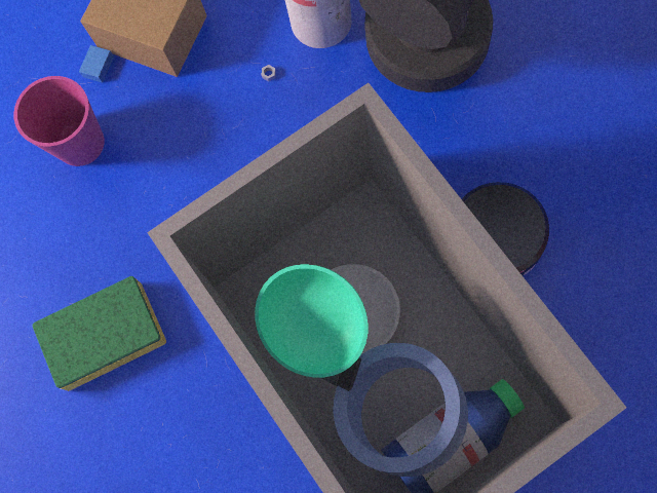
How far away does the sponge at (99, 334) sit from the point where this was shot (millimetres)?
I'd estimate 817 mm.
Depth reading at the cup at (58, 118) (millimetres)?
Looks like 883 mm.
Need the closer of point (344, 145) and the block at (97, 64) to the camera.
I'd say point (344, 145).
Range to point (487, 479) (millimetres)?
It's about 782 mm away.
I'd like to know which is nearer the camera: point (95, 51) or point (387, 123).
Point (387, 123) is the nearer one.
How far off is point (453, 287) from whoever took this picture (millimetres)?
Close to 829 mm.
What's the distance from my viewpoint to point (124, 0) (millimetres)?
871 mm from the camera.
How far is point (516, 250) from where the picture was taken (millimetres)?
Close to 800 mm.
